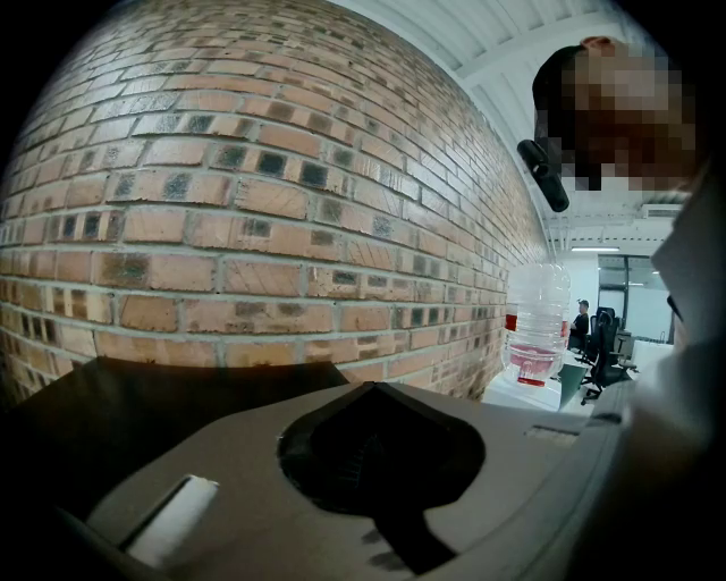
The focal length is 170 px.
what is distance of point (424, 145) to the camera
Give it in inches. Digits only. Answer: 15.5
Looking at this photo, what's the depth of point (235, 228) in inches? Digits only. Answer: 7.9
how far away is point (448, 199) from the camera in this shot
Give it in inches. Digits only. Answer: 17.8
Please report the distance between the lens and point (489, 326). Give it in inches. Digits only. Answer: 26.5
